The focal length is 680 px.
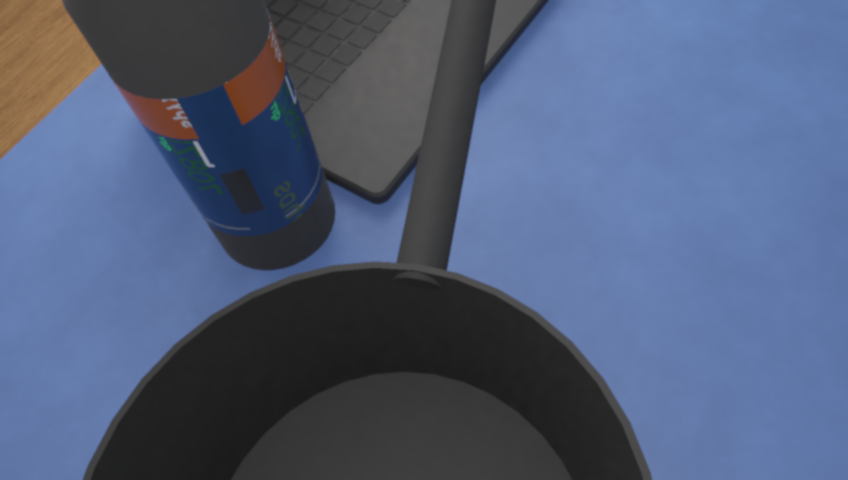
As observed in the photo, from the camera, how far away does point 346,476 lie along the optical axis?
0.342 meters

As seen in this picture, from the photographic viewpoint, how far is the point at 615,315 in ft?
1.245

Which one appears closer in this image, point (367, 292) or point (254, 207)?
point (367, 292)

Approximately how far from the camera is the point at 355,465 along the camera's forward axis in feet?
1.131

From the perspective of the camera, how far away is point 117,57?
27.0cm

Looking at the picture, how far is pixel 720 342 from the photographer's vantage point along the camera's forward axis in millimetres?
366

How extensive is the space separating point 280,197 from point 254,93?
0.236 ft

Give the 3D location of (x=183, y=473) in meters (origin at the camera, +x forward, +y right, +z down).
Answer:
(0.302, -0.107, 0.104)

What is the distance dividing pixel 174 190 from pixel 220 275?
0.258 feet

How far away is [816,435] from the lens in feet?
1.106

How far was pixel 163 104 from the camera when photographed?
290 mm

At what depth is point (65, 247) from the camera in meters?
0.436

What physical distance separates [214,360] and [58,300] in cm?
18.9

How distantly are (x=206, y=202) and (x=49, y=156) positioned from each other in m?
0.197

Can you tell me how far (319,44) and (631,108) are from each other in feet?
0.743

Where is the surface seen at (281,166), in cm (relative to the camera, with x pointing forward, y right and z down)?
(34.7, -7.3, -3.8)

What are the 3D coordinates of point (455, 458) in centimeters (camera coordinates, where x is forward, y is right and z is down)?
(34.2, 1.6, 11.0)

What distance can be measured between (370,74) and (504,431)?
263 millimetres

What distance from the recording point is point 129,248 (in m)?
0.432

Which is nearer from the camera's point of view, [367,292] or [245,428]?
[367,292]
